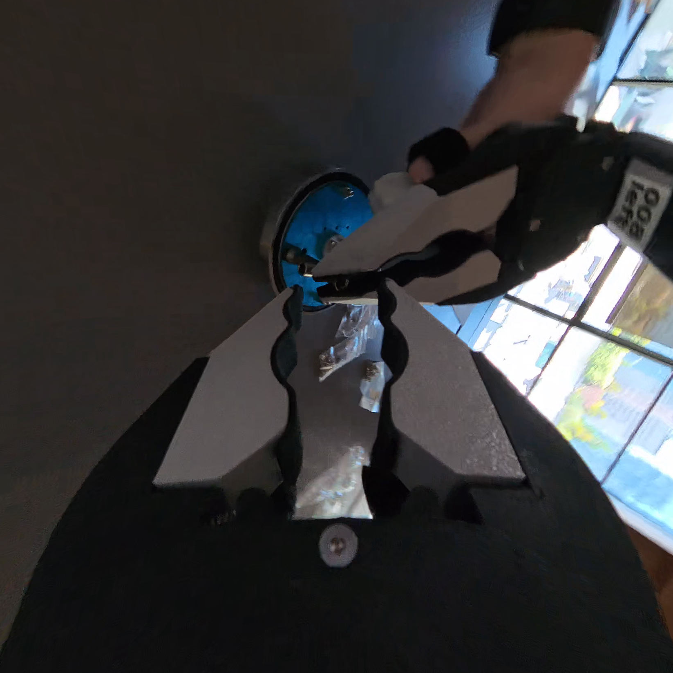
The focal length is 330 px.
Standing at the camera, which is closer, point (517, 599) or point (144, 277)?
point (517, 599)

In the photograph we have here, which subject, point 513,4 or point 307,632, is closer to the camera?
point 307,632

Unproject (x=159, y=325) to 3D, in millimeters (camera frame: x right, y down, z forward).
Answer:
(-95, -7, 179)

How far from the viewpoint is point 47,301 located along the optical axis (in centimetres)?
13.9

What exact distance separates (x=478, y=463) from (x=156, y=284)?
163 mm

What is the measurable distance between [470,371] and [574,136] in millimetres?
131

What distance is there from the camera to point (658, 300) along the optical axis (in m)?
2.745

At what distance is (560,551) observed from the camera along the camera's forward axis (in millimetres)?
54

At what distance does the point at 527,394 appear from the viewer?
10.668 ft

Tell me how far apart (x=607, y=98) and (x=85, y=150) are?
4911mm

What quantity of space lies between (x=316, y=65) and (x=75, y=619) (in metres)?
0.221

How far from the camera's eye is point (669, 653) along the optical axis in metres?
0.045

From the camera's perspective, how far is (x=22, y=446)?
0.161m

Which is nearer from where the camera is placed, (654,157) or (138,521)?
(138,521)

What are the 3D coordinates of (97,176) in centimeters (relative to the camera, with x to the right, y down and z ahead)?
(-9.4, -6.4, 12.9)

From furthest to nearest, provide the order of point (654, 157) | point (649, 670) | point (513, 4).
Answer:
point (513, 4) > point (654, 157) > point (649, 670)

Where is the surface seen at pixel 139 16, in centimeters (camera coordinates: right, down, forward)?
(-7.1, -11.7, 11.4)

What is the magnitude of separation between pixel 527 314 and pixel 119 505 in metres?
3.852

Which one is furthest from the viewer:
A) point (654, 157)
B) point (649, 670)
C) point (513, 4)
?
point (513, 4)

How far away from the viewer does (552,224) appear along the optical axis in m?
0.164

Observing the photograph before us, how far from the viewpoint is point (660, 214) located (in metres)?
0.139

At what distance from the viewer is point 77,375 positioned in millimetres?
162
